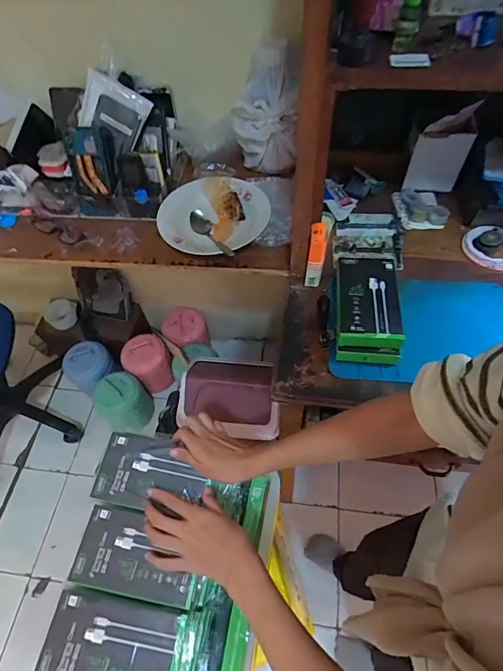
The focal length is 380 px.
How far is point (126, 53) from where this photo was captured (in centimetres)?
81.0

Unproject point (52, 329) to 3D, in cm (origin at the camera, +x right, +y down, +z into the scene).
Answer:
(-68.4, -2.1, 132.2)

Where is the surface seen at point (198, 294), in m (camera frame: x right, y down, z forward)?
(-0.180, -0.139, 1.298)

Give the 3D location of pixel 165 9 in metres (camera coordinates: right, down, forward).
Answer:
(-0.154, -0.585, 0.691)

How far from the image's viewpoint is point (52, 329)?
1322 millimetres

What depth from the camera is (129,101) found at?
0.69m

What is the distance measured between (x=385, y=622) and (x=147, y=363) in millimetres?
1018

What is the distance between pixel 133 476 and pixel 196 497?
0.297 ft

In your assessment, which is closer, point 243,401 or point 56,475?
point 243,401

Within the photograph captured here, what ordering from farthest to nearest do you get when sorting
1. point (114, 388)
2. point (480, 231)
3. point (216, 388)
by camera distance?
point (114, 388) → point (216, 388) → point (480, 231)

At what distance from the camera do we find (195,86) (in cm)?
83.8

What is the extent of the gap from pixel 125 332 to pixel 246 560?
1.06 metres

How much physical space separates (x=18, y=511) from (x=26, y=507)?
25 millimetres

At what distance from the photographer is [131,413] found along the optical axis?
1245 mm

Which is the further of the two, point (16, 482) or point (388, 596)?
point (16, 482)

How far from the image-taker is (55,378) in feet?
4.77

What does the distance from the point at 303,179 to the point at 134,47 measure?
1.781 ft

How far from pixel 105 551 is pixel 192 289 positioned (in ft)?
2.94

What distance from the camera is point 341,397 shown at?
1.832 feet

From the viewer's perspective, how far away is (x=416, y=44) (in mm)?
499

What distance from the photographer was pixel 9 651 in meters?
1.02

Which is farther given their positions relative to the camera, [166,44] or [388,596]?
[166,44]

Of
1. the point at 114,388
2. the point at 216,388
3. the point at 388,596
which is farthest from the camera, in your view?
the point at 114,388
